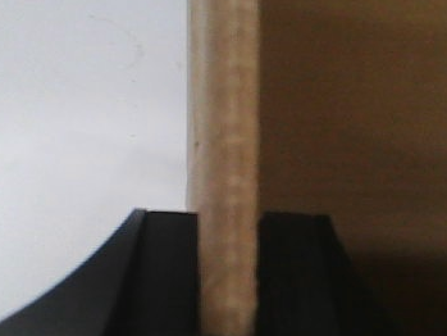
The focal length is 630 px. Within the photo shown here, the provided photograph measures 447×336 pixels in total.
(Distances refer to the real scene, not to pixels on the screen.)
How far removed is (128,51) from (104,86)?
0.027 metres

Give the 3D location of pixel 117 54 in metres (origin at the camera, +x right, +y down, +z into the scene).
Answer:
(-0.067, -0.071, 0.391)

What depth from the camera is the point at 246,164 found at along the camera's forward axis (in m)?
0.086

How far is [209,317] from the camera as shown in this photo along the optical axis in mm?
89

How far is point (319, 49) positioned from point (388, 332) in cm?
26.0

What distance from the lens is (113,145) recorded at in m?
0.377

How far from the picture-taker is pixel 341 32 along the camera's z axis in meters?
0.331

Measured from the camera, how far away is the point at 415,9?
336 millimetres

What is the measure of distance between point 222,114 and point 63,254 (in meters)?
0.289

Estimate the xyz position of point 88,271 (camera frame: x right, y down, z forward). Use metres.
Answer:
(-0.019, 0.015, 0.092)

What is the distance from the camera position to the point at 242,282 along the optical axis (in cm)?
9.0

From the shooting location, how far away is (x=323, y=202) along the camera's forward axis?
0.315 metres

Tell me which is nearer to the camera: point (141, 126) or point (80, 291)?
point (80, 291)

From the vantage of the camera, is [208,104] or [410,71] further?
[410,71]

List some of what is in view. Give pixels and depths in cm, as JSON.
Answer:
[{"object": "cardboard box", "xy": [226, 29], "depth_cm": 8.7}]

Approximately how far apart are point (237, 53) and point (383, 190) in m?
0.247

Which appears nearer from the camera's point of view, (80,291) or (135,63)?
(80,291)

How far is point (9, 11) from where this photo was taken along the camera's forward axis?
39.5 centimetres
